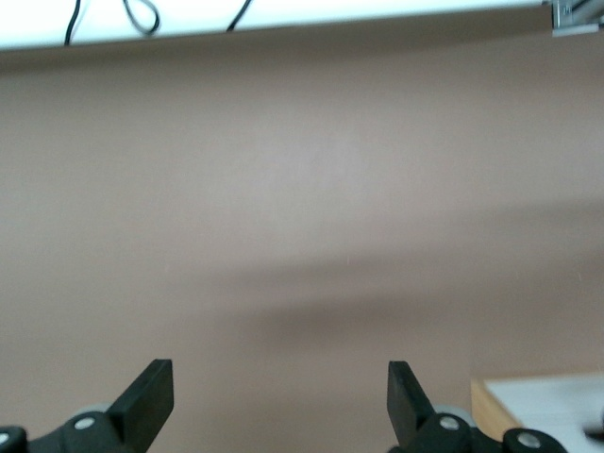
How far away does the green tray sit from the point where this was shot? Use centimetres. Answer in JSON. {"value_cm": null}
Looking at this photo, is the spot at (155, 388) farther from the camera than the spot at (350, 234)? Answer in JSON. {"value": false}
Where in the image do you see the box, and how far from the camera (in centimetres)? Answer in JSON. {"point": [538, 407], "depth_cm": 47.8}
